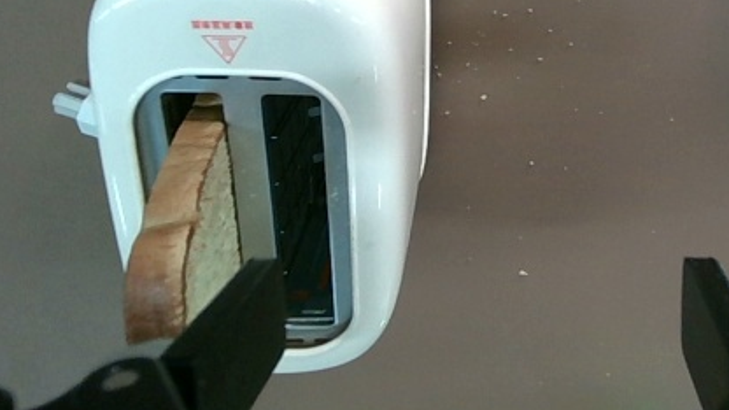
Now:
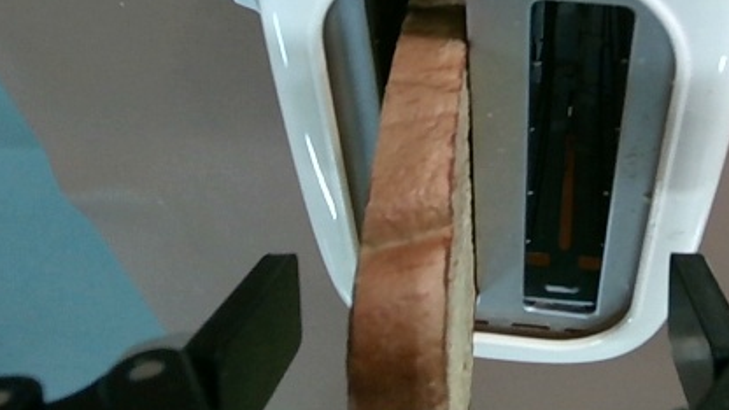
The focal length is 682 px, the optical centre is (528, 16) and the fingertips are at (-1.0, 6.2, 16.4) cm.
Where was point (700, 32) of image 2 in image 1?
[352, 106]
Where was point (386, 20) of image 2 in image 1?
[179, 117]
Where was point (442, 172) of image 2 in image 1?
[194, 188]
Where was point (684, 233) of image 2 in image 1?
[375, 246]
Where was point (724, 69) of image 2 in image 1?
[375, 129]
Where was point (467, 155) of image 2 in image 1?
[226, 193]
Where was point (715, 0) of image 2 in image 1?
[357, 88]
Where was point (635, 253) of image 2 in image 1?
[349, 265]
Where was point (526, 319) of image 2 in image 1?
[286, 335]
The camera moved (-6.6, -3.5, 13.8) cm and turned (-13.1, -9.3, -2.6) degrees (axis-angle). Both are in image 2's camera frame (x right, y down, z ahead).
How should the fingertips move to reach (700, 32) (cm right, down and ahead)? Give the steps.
In image 1: (352, 106)
Lens distortion: small
Corrected for the turn = (352, 106) rotated by (13.1, 9.3, 2.6) degrees = (467, -57)
Parallax in x = 467 - 700 = -233 px
Pixels from centre = 467 - 528 = -61 px
Depth = (focal length * move right - pixels from centre * move ahead) / parallax = (682 * (-6.6) - (-61) * 13.8) / (-233) = (-4501.2 - (-841.8)) / (-233) = -3659.4 / (-233) = 15.7 cm
Right of the camera = (x - centre x) * depth / focal length = (700 - 528) * 15.7 / 682 = 4.0 cm
Down from the camera = (y - centre y) * depth / focal length = (32 - 16) * 15.7 / 682 = 0.4 cm
From the fingertips = (right, down, depth) - fingertips = (4.0, 0.4, 15.7) - (-1.0, 6.2, 16.4) = (5.0, -5.8, -0.7) cm
Between the fingers? no
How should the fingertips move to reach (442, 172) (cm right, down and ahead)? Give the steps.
In image 1: (194, 188)
Lens distortion: small
Corrected for the turn = (194, 188) rotated by (13.1, 9.3, 2.6) degrees = (326, 11)
Parallax in y = 11 - 172 = -161 px
Pixels from centre = 11 - 16 = -5 px
Depth = (focal length * move down - pixels from centre * move ahead) / parallax = (682 * (-3.5) - (-5) * 13.8) / (-161) = (-2387 - (-69)) / (-161) = -2318 / (-161) = 14.4 cm
Right of the camera = (x - centre x) * depth / focal length = (442 - 528) * 14.4 / 682 = -1.8 cm
Down from the camera = (y - centre y) * depth / focal length = (172 - 16) * 14.4 / 682 = 3.3 cm
From the fingertips = (right, down, depth) - fingertips = (-1.8, 3.3, 14.4) - (-1.0, 6.2, 16.4) = (-0.8, -2.9, -2.0) cm
Between the fingers? no
